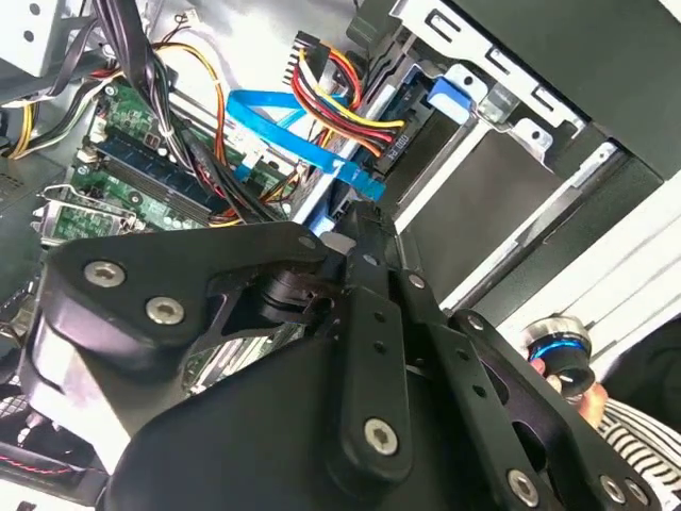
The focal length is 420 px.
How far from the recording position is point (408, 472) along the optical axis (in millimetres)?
61

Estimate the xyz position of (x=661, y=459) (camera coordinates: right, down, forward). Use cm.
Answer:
(48.7, 31.0, 63.0)

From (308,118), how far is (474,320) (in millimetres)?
235

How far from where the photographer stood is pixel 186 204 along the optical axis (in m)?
0.34

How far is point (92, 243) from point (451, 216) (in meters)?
0.25

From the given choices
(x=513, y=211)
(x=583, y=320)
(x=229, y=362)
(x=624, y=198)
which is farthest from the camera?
(x=583, y=320)

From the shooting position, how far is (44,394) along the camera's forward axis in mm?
76

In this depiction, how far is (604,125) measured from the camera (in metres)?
0.15

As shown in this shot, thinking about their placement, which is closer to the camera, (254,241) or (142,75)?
(254,241)

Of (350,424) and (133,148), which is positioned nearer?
(350,424)

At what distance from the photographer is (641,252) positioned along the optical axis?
1.254 ft

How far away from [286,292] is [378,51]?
8.54 inches

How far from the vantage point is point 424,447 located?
2.93 inches

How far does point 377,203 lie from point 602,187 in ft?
0.30

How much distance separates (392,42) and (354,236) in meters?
0.17

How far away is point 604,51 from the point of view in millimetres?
137

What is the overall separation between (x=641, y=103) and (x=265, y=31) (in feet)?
0.78

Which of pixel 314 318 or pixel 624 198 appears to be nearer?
pixel 314 318

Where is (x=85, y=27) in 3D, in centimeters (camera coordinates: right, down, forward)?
(-12.9, -11.5, 21.3)

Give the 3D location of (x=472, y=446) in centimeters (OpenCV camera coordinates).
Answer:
(2.3, 3.3, 7.1)

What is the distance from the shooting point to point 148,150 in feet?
1.04

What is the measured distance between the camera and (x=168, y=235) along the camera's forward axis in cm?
8.8

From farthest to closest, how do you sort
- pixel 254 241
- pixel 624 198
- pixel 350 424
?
pixel 624 198 → pixel 254 241 → pixel 350 424
